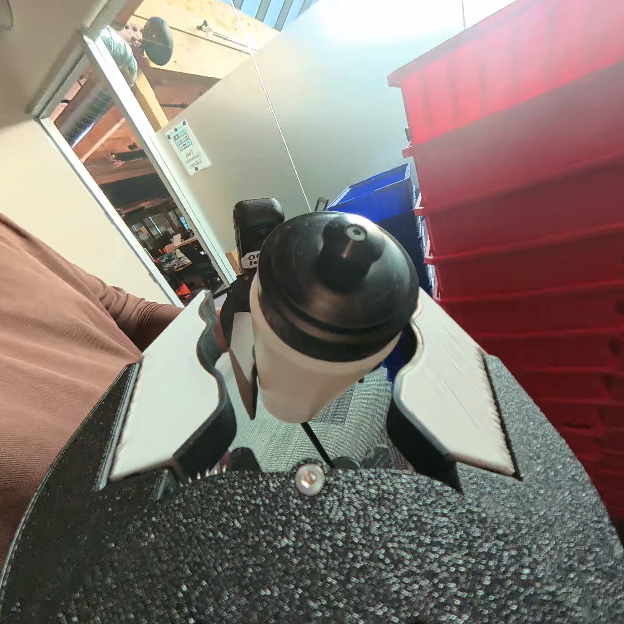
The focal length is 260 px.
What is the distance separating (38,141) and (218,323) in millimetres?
2980

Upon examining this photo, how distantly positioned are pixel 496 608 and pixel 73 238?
294.8cm

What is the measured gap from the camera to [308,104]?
1435mm

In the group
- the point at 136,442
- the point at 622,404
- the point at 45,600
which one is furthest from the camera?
the point at 622,404

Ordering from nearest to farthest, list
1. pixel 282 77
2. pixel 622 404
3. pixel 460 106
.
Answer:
pixel 460 106
pixel 622 404
pixel 282 77

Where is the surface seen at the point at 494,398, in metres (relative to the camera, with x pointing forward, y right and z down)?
(0.073, 0.051, 0.024)

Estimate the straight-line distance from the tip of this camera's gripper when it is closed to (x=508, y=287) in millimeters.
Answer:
466

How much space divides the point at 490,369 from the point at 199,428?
0.285 ft

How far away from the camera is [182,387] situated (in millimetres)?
75

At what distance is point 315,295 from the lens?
3.77 inches

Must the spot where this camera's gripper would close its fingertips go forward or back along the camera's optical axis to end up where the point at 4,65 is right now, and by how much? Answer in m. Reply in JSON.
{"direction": "forward", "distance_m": 1.707}

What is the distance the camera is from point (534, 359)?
52.3 cm

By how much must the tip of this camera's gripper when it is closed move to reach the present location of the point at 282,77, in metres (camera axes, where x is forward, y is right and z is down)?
(1.256, -0.160, -1.249)

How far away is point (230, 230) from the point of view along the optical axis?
2.10m

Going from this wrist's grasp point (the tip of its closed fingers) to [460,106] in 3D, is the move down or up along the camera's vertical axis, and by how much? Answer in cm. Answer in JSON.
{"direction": "up", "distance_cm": 26.1}

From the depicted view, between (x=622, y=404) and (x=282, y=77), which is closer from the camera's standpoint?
(x=622, y=404)

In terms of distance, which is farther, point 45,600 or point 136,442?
point 136,442

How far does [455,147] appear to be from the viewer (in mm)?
369

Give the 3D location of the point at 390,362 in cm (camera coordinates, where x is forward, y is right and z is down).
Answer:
(118.0, 35.4, 22.8)

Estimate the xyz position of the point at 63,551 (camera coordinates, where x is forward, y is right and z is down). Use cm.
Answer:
(4.5, -4.3, 4.1)

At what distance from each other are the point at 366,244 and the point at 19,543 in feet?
0.34

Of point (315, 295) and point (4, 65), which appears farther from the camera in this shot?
point (4, 65)

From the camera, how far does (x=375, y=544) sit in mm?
43

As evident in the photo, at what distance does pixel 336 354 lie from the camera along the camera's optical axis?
10.2cm

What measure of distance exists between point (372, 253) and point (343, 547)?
7.7 cm

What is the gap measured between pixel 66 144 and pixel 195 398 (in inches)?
128.80

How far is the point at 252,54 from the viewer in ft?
4.57
